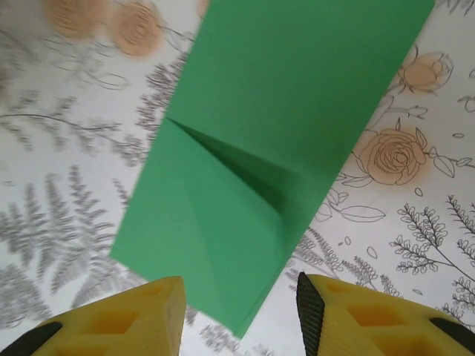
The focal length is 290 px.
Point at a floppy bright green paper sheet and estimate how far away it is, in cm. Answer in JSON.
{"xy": [286, 78], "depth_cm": 14.1}
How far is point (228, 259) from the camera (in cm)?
16.3
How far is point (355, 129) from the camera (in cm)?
13.8
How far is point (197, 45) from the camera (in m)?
0.148
